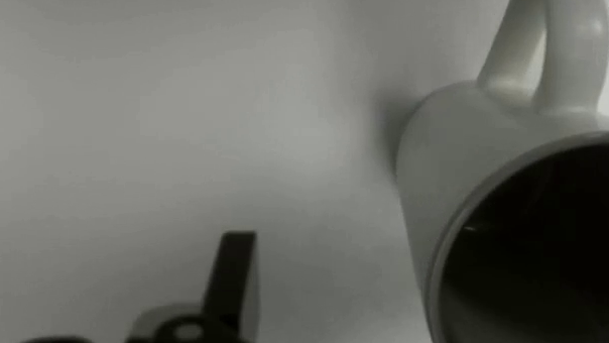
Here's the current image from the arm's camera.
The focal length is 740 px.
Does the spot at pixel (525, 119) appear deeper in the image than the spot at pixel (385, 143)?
No.

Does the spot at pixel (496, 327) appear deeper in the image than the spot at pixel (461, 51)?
No.

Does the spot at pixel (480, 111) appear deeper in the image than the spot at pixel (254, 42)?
No.

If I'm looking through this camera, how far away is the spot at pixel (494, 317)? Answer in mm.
229 millimetres.

